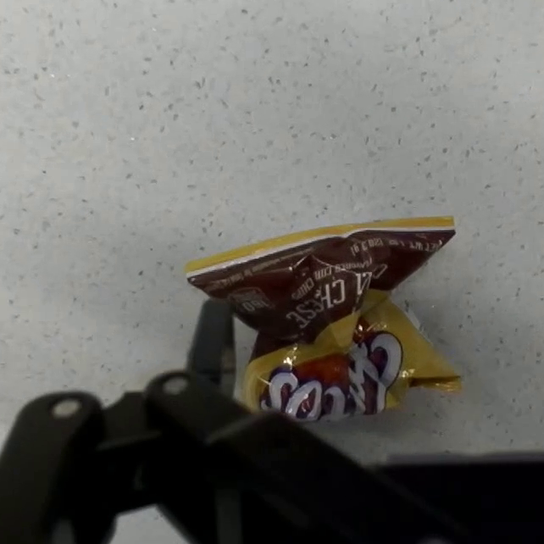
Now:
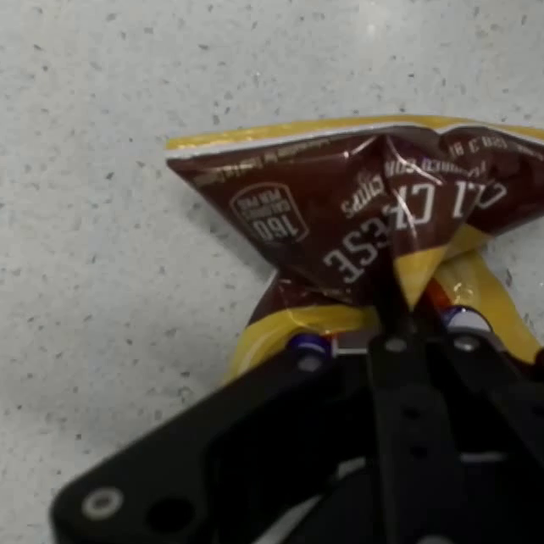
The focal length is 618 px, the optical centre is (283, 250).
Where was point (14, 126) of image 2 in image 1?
[77, 250]
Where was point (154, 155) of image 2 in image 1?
[168, 256]
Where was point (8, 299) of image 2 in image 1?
[86, 355]
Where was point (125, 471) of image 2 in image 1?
on the gripper
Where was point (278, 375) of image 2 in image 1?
on the gripper
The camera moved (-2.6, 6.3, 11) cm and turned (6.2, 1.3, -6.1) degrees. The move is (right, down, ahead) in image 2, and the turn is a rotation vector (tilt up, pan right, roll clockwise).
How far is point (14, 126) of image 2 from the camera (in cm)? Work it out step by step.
Match in image 1: (77, 250)
Lens distortion: small
Without the rotation = (77, 250) rotated by (-6.2, -1.3, 6.1) degrees = (58, 294)
Parallax in y = 294 - 126 = 168 px
Pixels from centre = 294 - 250 = 44 px
Depth = (focal length × move down - pixels from centre × move ahead) / parallax = (618 × 6.3 - 44 × 11) / 168 = (3893.4 - 484) / 168 = 3409.4 / 168 = 20.3 cm
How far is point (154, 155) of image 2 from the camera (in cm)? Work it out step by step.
Match in image 1: (168, 256)
Lens distortion: small
Without the rotation = (168, 256) rotated by (-6.2, -1.3, 6.1) degrees = (149, 310)
Parallax in y = 310 - 155 = 155 px
Pixels from centre = 310 - 250 = 60 px
Depth = (focal length × move down - pixels from centre × move ahead) / parallax = (618 × 6.3 - 60 × 11) / 155 = (3893.4 - 660) / 155 = 3233.4 / 155 = 20.9 cm
